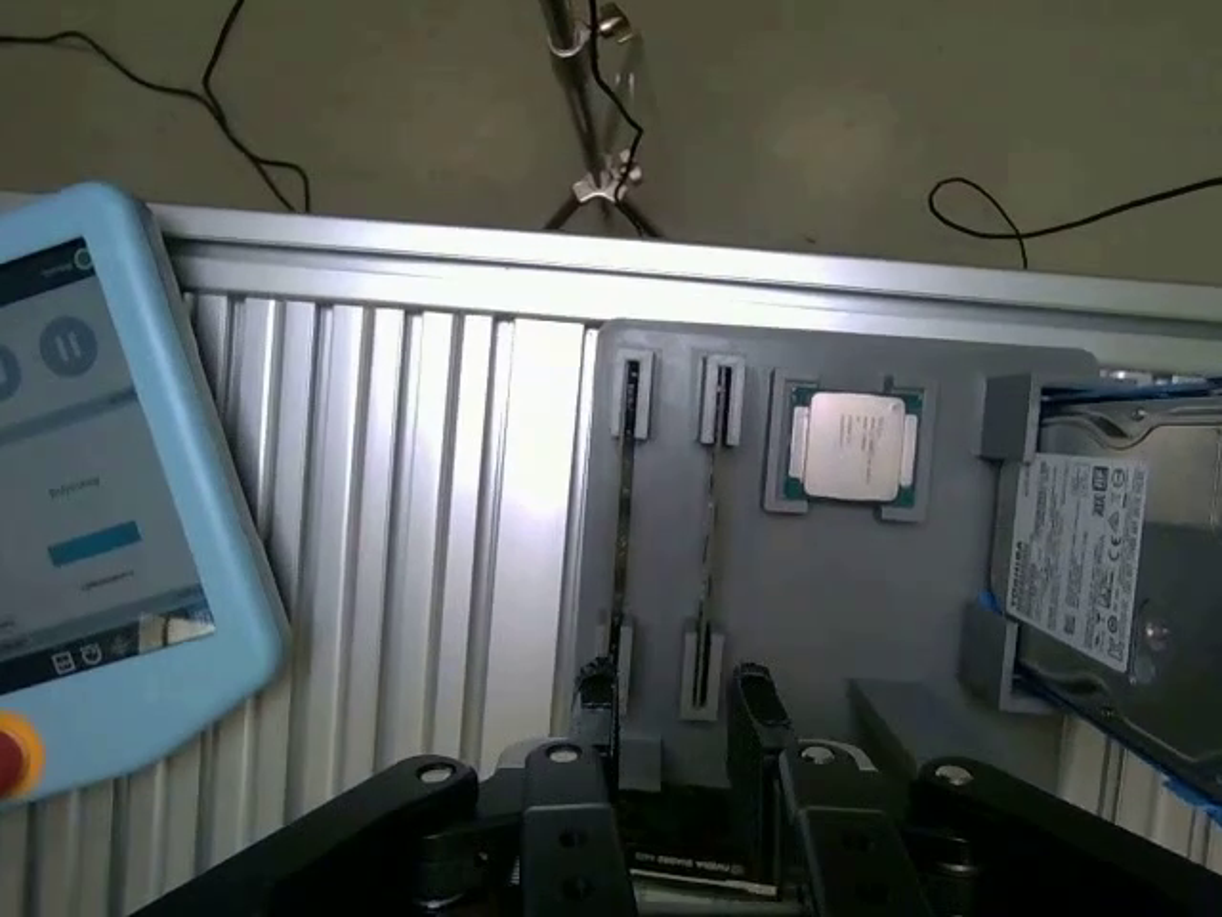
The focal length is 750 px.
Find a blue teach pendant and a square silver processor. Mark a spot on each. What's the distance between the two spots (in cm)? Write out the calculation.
Blue teach pendant: at (96, 478), depth ≈ 29.2 cm
Square silver processor: at (852, 449), depth ≈ 29.7 cm
Offset across the image ≈ 29.8 cm
Depth offset = 29.7 - 29.2 = 0.5 cm
Straight-line distance = √(offset across the image² + depth offset²) = √(29.8² + 0.5²) = 29.8 cm
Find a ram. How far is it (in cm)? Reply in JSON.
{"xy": [627, 543], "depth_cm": 31.3}
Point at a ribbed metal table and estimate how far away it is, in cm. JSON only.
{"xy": [421, 518], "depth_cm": 32.5}
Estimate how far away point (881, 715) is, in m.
0.28
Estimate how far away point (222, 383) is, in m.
0.32
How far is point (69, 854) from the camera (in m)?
0.34
